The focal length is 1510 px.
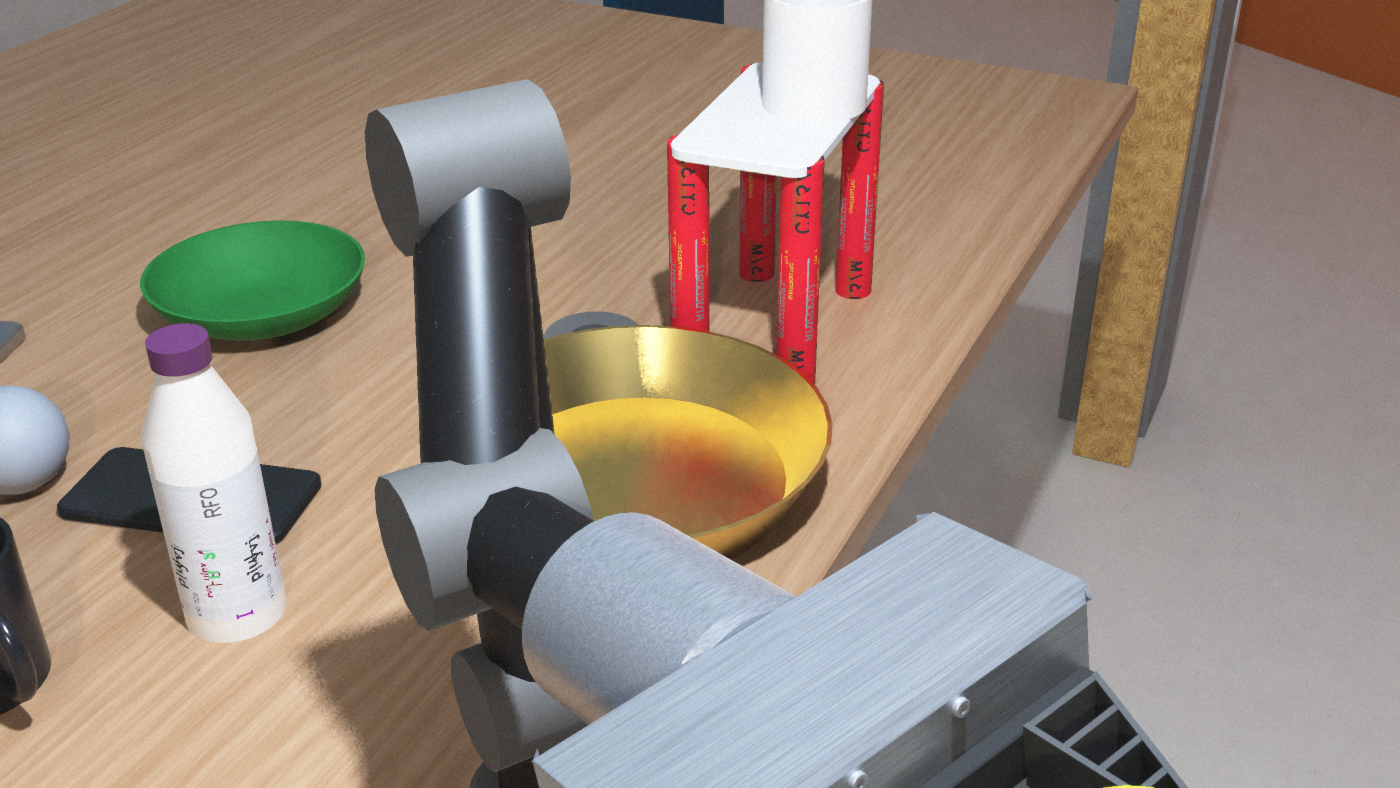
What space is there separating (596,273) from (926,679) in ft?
2.780

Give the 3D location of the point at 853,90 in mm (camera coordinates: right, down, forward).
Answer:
(101, -200, 998)

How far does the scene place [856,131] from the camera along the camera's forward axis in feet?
3.512

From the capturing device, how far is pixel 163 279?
111.8cm

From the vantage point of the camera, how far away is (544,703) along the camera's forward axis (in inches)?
24.68

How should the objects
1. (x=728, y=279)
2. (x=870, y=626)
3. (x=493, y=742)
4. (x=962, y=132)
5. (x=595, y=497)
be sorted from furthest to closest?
(x=962, y=132), (x=728, y=279), (x=595, y=497), (x=493, y=742), (x=870, y=626)

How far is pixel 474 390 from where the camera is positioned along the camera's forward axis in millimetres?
501

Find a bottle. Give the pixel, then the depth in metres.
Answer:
[209, 492], 0.766 metres

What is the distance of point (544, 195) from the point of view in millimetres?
538

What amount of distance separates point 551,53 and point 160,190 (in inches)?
18.28

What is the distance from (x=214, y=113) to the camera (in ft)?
4.810

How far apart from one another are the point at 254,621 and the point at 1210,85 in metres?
1.710

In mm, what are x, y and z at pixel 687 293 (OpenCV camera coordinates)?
(-8, -68, 1022)

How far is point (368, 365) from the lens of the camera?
106.3 cm

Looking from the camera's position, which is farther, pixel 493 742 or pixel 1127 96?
pixel 1127 96

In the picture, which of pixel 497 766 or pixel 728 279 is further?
pixel 728 279

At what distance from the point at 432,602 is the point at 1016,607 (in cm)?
19.3

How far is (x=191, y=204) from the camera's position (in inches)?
50.81
